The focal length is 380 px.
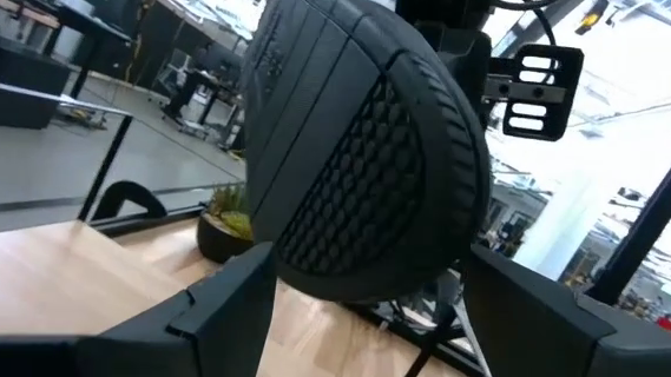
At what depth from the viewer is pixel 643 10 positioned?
9.104 ft

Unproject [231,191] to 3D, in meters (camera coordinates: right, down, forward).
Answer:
(-0.180, 0.005, 0.668)

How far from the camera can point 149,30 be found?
14.363 feet

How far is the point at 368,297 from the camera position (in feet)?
0.373

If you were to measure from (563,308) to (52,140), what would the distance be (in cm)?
411.3

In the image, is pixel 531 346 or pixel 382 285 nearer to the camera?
pixel 531 346

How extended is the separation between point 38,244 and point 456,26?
408mm

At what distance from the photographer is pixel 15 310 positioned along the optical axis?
0.913 ft

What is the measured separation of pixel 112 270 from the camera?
38.2cm

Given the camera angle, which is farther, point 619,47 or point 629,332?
point 619,47

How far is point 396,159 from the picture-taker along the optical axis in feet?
0.343

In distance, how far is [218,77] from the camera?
16.051 ft

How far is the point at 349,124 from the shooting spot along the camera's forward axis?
11.5 cm

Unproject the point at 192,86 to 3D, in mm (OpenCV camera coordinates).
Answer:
(-1767, -1262, 4770)

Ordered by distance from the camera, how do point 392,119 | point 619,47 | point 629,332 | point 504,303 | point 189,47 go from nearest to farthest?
point 629,332 < point 504,303 < point 392,119 < point 619,47 < point 189,47

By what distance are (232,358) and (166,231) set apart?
622 mm

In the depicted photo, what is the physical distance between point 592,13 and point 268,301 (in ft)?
12.810

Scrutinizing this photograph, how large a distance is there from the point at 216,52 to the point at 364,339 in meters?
4.816

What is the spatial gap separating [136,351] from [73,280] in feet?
1.199

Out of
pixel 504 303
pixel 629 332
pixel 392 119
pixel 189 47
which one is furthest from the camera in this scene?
pixel 189 47

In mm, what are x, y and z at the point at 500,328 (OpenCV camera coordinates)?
(37, 31, 83)

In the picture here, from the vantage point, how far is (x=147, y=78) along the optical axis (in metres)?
4.532

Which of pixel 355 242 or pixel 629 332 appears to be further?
pixel 355 242
